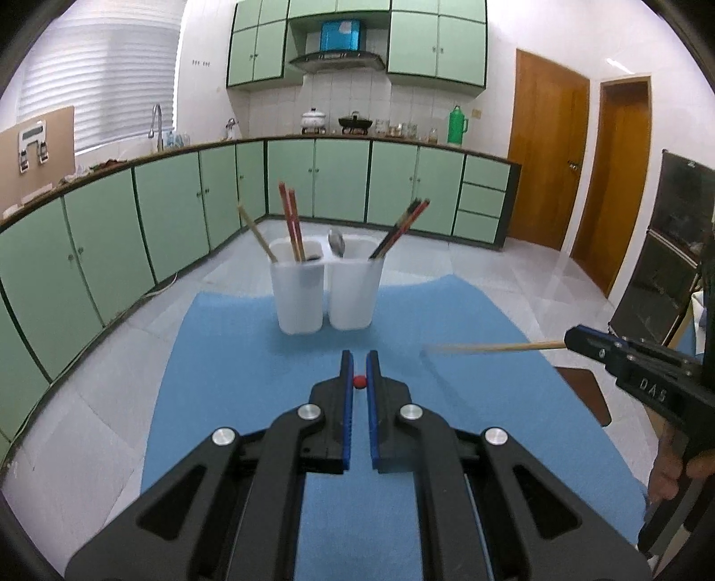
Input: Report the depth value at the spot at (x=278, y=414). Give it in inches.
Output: I'd estimate 11.0 inches.
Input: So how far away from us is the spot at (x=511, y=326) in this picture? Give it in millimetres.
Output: 442 millimetres or so.
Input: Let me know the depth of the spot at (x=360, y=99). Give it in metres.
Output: Looks like 2.202 metres.
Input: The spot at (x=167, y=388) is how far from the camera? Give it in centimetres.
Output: It's roughly 28.2 centimetres from the lens.
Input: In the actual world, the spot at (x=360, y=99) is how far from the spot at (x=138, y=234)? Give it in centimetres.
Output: 226.2 centimetres
